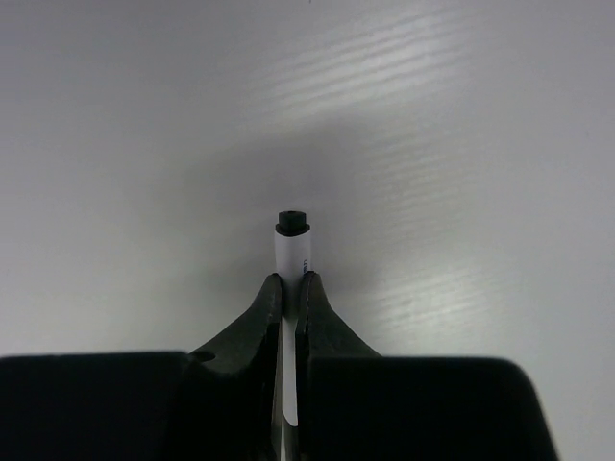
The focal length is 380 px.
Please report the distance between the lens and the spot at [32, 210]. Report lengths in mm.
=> 159 millimeters.
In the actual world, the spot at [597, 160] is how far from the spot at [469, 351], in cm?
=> About 9.3 centimeters apart.
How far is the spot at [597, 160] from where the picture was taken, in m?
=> Maybe 0.145 meters.
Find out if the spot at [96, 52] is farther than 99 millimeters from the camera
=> Yes.
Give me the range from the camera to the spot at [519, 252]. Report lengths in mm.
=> Close to 156 millimeters.
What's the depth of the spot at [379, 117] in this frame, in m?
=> I'd estimate 0.145 meters.
